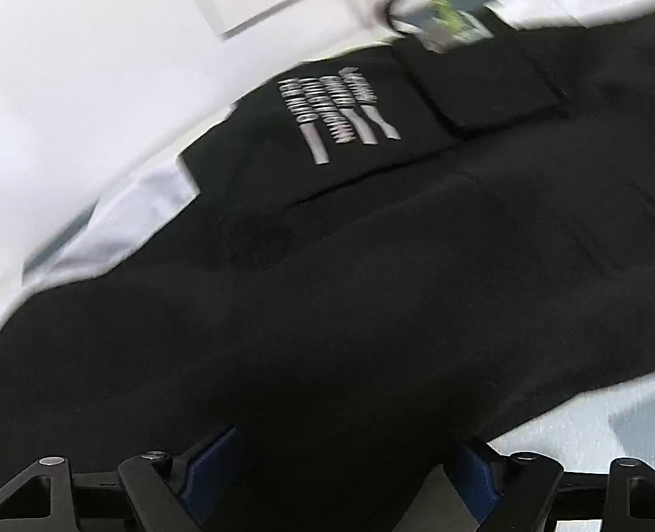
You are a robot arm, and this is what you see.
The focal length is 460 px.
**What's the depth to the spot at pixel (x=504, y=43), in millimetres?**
242 millimetres or so.

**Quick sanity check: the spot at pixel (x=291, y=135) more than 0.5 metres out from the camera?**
No

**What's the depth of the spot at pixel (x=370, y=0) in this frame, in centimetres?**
That's 43.0 centimetres.

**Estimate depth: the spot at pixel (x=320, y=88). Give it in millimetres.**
260 millimetres or so.

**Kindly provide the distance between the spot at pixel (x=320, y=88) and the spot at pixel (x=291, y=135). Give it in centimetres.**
My estimate is 3.9 centimetres.

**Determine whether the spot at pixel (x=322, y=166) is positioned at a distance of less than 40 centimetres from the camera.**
Yes

